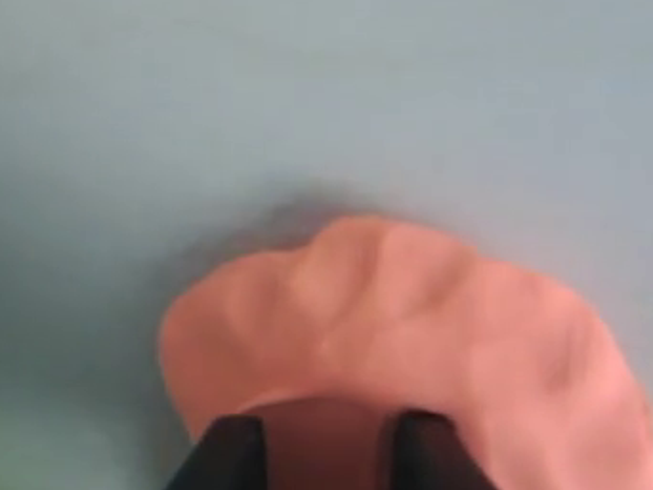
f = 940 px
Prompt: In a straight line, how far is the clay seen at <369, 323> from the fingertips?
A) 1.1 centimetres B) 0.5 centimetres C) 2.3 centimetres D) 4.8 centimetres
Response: C) 2.3 centimetres

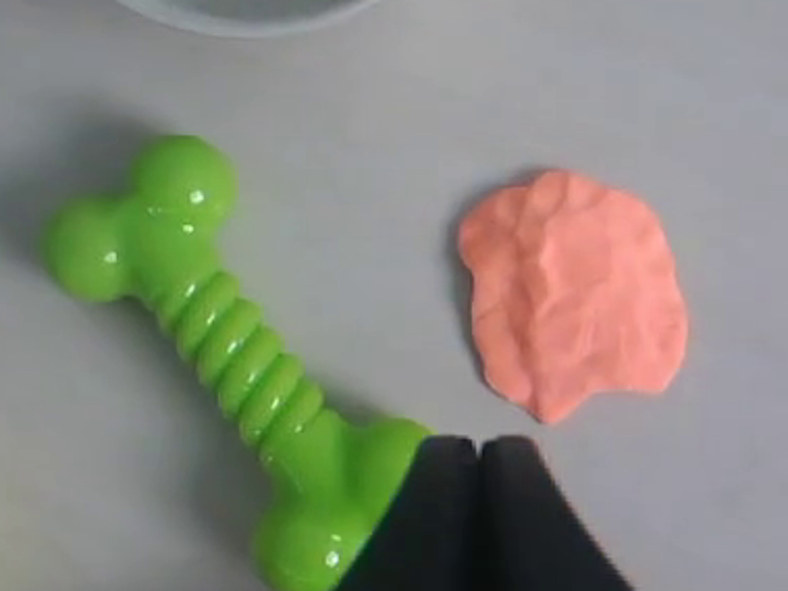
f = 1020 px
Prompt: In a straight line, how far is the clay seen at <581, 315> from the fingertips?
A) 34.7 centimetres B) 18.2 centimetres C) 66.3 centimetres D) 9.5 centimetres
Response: B) 18.2 centimetres

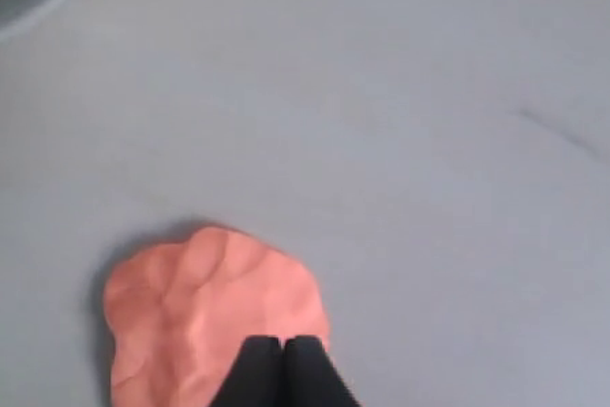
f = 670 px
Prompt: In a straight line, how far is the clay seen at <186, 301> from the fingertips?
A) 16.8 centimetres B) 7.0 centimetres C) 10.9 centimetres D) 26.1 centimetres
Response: B) 7.0 centimetres

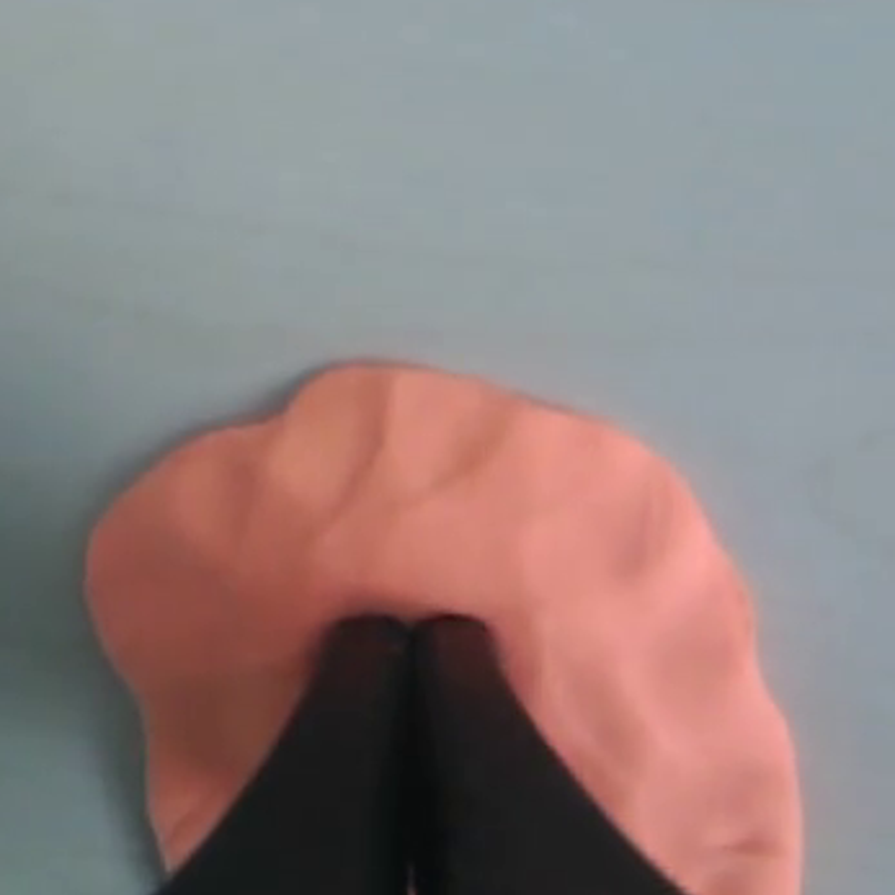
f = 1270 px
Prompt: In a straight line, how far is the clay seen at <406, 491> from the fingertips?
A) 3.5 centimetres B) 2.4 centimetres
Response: B) 2.4 centimetres

